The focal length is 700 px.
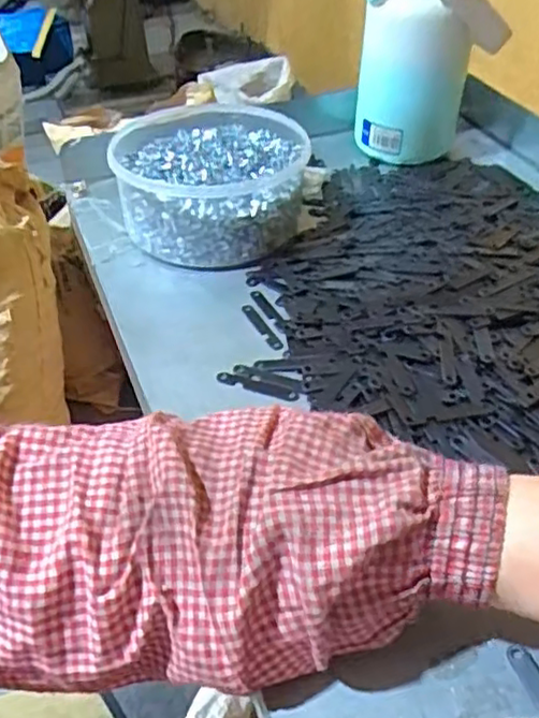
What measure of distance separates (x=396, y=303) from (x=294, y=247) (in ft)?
0.361

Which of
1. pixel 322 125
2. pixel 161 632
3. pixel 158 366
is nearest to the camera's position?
pixel 161 632

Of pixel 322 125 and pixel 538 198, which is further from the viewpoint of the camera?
pixel 322 125

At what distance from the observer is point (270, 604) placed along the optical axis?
0.259 m

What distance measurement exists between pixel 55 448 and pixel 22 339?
110.5cm

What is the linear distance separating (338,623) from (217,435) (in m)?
0.092

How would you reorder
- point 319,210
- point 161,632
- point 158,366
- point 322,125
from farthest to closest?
point 322,125 → point 319,210 → point 158,366 → point 161,632

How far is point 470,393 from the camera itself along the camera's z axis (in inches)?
16.16

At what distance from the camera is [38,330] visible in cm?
134.7

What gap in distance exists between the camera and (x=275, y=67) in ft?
7.572

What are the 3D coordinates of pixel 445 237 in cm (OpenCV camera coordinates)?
(13.0, -9.0, 53.4)

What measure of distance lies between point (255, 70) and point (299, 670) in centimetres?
230.9

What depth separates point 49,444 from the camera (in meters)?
0.294

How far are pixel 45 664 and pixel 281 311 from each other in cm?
28.7

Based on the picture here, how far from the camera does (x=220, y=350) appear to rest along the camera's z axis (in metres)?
0.455

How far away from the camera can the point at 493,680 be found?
291 millimetres

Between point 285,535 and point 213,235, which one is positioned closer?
point 285,535

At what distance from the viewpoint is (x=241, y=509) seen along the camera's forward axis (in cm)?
26.9

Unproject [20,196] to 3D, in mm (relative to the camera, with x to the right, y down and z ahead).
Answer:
(-465, -303, 1306)

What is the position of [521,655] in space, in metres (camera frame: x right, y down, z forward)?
(0.108, 0.127, 0.301)

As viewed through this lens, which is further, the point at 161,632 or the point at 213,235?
the point at 213,235

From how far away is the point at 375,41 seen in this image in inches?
23.75

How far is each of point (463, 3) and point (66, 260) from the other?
3.763 ft
